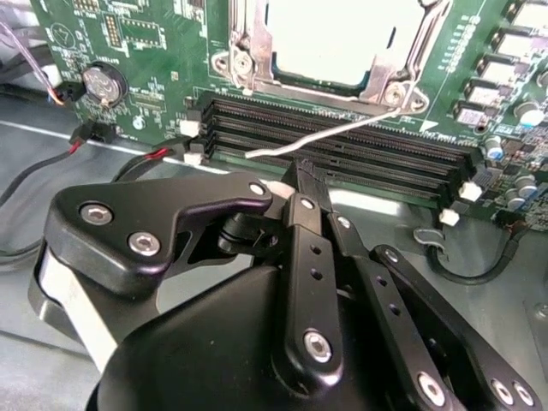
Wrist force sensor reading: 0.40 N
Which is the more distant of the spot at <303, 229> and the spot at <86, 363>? the spot at <86, 363>
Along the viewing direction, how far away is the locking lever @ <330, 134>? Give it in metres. 0.173 m
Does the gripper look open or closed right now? The gripper looks closed, with its black fingers brought together near the tip.
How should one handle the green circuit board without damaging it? Hold it by its edges, guard against static, and avoid pressing on its small components.
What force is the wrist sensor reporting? 0.40 N
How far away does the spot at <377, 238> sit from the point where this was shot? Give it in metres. 0.191 m
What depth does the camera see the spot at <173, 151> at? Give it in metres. 0.183 m
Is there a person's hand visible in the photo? No, there isn't.
